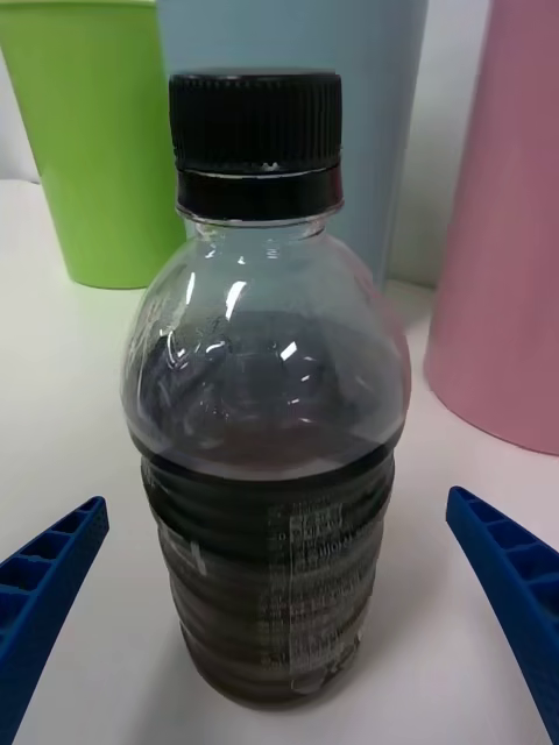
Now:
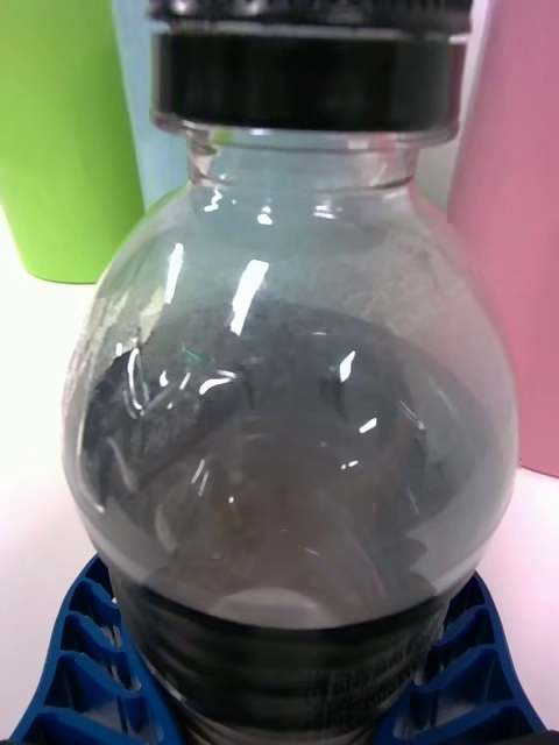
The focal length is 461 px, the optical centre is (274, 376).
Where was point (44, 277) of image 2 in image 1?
[89, 285]
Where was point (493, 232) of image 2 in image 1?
[484, 241]
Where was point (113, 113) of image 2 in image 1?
[156, 141]
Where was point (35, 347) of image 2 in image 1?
[85, 344]
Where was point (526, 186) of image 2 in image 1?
[510, 203]
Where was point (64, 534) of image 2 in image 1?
[121, 494]
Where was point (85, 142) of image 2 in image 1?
[131, 166]
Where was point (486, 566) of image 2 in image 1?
hidden
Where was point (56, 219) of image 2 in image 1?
[103, 233]
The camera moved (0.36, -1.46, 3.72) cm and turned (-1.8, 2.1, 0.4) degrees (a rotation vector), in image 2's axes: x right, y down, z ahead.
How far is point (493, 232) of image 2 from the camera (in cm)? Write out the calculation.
In image 1: (484, 241)
Lens distortion: small
With the camera's turn undone = (484, 241) rotated by (1.8, -2.1, -0.4) degrees = (465, 226)
Shift in x = 465 − 493 = -28 px
Pixels from centre = 465 − 274 = 191 px
Depth = (focal length × move right − pixels from centre × move ahead) / shift = (461 × 0.36 − 191 × 3.72) / (-28) = (165.96 − 710.52) / (-28) = -544.56 / (-28) = 19.4 cm
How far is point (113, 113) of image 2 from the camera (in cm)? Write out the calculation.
In image 1: (156, 141)
Lens distortion: small
With the camera's turn undone = (156, 141) rotated by (1.8, -2.1, -0.4) degrees = (134, 121)
Shift in x = 134 − 113 = 21 px
Pixels from centre = 134 − 274 = -140 px
Depth = (focal length × move right − pixels from centre × move ahead) / shift = (461 × 0.36 − (-140) × 3.72) / 21 = (165.96 − (-520.8)) / 21 = 686.76 / 21 = 32.7 cm
